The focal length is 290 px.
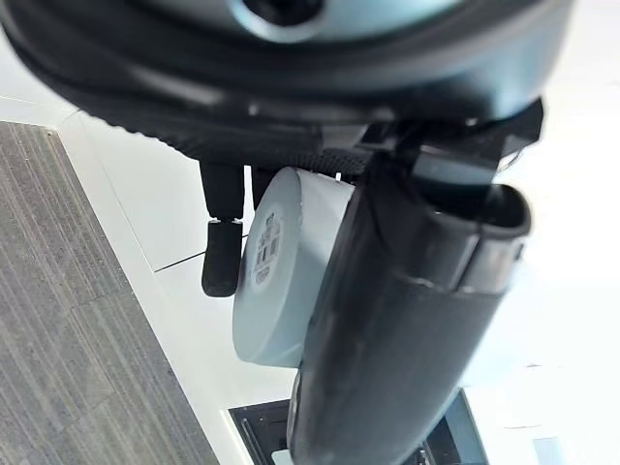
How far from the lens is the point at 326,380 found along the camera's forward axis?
6.9cm

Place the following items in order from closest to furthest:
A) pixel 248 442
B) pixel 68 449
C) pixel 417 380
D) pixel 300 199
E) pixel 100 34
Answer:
pixel 100 34
pixel 417 380
pixel 300 199
pixel 68 449
pixel 248 442

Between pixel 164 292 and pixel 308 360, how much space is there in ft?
3.03

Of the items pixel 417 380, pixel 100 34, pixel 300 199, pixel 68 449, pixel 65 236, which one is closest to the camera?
pixel 100 34

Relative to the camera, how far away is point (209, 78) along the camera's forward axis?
0.04 m

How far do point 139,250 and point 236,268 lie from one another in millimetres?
860

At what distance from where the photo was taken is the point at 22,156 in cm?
67.0

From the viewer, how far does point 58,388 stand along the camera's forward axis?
0.59m

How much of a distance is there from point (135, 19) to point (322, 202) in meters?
0.06

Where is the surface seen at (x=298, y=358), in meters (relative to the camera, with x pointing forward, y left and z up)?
(0.093, 0.008, -0.036)

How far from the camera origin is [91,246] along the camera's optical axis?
739mm

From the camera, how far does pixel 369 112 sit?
0.05m

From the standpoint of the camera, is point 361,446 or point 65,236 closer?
point 361,446

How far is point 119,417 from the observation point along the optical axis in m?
0.67

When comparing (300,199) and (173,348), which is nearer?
(300,199)

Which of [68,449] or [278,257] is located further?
[68,449]

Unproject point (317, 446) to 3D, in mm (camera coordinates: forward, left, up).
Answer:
(76, 2, -52)

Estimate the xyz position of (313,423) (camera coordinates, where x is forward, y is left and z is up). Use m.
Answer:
(0.075, 0.003, -0.045)

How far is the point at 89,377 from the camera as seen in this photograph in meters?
0.64

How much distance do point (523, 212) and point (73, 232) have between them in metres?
0.92

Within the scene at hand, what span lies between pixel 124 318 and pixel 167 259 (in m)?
0.18

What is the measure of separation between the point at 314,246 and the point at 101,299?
33.14 inches

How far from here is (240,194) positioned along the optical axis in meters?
0.14
